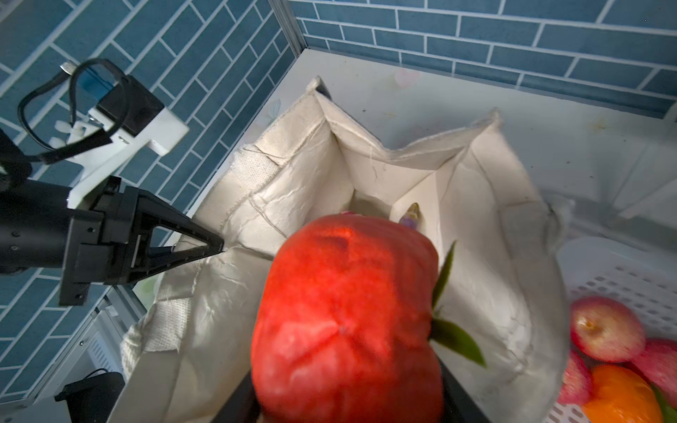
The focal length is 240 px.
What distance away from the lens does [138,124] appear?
0.168m

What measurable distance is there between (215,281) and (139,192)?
9.6 cm

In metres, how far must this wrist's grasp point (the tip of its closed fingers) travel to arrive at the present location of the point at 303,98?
0.165

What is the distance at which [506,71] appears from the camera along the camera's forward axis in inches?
17.53

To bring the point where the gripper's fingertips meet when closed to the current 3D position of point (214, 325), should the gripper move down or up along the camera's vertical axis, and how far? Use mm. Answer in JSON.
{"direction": "down", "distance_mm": 36}

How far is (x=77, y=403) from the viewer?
0.958ft

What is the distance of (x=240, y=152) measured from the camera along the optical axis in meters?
0.207

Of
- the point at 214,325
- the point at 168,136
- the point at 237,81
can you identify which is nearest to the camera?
the point at 168,136

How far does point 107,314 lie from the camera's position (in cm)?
52.7

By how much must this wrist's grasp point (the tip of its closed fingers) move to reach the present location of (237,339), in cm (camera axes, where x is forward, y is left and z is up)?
(12.4, 9.7, -5.1)

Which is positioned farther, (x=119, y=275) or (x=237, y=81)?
(x=237, y=81)

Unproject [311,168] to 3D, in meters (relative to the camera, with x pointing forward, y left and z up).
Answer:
(0.239, 0.032, 0.049)

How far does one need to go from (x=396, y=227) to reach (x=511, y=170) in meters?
0.144

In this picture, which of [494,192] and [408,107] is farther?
[408,107]

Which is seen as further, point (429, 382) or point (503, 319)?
point (503, 319)

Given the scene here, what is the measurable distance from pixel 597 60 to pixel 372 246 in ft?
1.728

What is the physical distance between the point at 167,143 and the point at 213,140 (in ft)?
1.617

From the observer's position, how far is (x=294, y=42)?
0.671 m

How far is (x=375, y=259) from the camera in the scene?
0.226ft

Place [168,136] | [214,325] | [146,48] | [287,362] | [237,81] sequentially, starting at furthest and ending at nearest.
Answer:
[237,81], [146,48], [214,325], [168,136], [287,362]

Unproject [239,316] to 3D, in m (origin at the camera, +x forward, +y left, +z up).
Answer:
(0.228, 0.100, -0.086)

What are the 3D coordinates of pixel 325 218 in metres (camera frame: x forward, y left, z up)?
(0.082, 0.006, 0.001)

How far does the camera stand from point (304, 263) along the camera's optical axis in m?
0.070

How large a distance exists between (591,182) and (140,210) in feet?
1.790

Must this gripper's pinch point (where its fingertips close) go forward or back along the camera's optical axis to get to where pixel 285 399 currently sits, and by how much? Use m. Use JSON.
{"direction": "back", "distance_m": 0.035}

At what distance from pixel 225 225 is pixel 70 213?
108 millimetres

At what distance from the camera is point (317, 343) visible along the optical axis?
6.0 cm
